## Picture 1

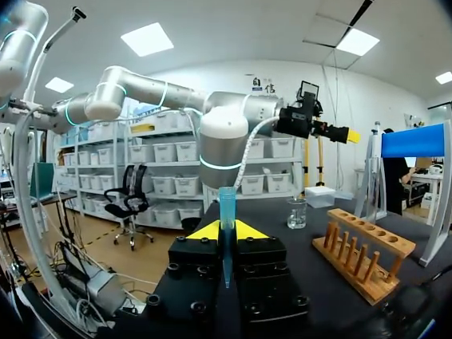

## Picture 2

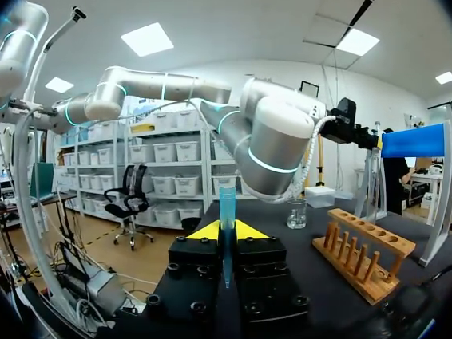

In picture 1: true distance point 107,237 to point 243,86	9.8 ft.
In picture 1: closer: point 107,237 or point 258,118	Point 258,118.
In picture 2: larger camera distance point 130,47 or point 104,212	Point 104,212.
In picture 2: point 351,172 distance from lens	7.5 ft.
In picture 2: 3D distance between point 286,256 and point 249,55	9.2 ft.
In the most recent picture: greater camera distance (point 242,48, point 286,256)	Point 242,48.
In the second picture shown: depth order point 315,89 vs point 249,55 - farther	Point 249,55.
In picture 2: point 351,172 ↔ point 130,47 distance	13.0 ft.
